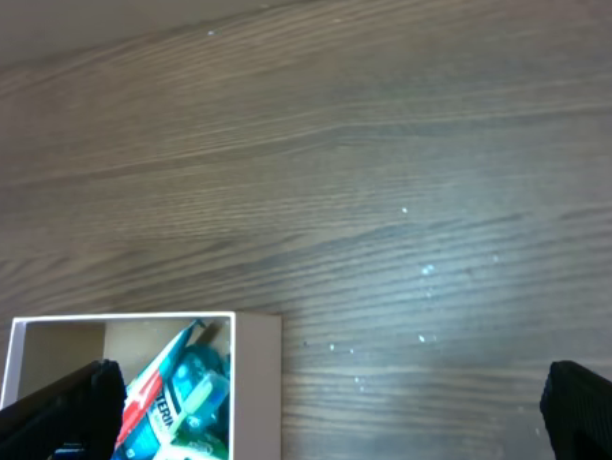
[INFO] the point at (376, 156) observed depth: 409 millimeters
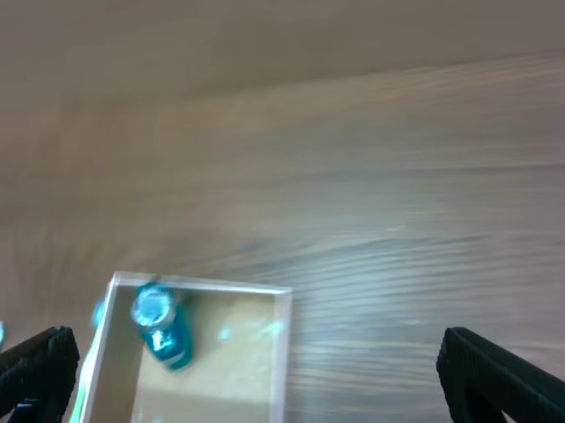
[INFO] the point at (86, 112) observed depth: 595 millimeters
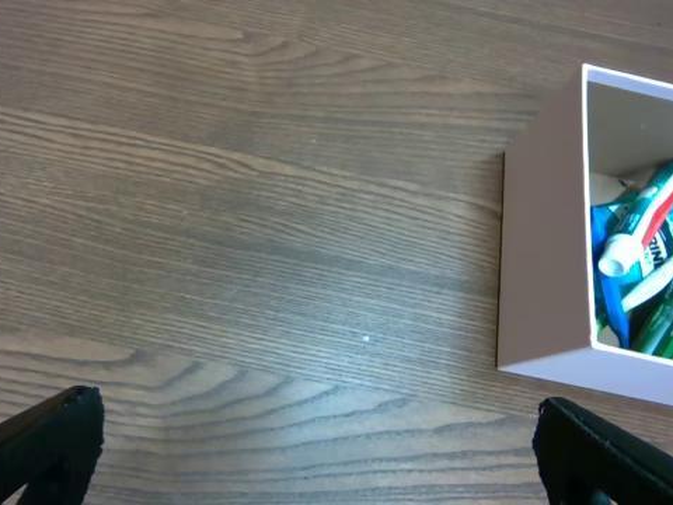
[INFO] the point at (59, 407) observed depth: 78 millimeters
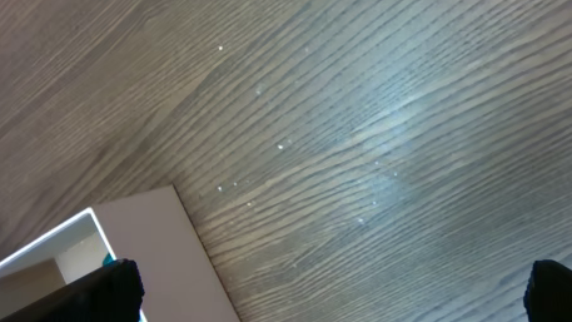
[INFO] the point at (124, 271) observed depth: 96 millimeters
